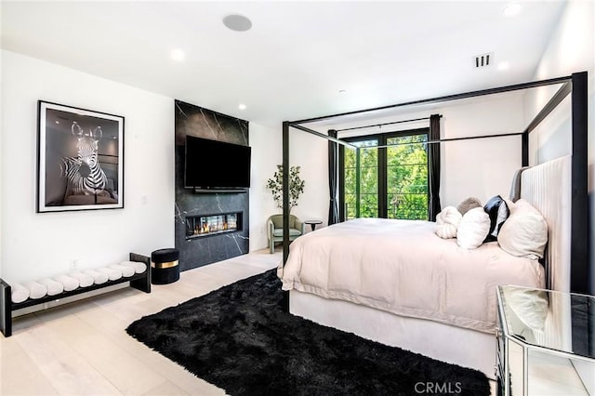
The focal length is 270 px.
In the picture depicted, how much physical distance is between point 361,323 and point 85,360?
212 centimetres

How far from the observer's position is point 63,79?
10.00 ft

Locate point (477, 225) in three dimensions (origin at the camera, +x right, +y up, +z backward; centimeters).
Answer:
(133, -20, -203)

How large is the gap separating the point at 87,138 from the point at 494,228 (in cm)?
427

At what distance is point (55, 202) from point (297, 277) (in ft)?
8.98

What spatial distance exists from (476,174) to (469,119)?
0.90 metres

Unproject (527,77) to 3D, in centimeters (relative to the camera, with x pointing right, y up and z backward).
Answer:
(287, 150, -340)

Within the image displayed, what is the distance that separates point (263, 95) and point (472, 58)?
261 centimetres

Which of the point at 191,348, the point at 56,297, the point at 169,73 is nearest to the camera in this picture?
the point at 191,348

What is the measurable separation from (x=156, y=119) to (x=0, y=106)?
5.29 ft

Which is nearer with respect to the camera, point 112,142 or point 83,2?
point 83,2

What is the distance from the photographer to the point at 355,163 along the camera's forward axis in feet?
18.4

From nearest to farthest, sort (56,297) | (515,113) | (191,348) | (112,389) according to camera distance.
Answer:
(112,389) → (191,348) → (56,297) → (515,113)

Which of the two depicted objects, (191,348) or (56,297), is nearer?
(191,348)

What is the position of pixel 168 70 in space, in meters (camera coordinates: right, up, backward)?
(-1.48, 1.47, -3.14)

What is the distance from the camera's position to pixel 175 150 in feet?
13.9

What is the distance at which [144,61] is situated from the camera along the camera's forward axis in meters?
2.93

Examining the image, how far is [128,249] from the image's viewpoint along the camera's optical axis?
3656mm

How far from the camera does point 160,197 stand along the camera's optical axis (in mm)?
4055

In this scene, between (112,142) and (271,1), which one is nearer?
(271,1)

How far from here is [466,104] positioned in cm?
446

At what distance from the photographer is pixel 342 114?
254 centimetres

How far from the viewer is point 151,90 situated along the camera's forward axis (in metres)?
3.82
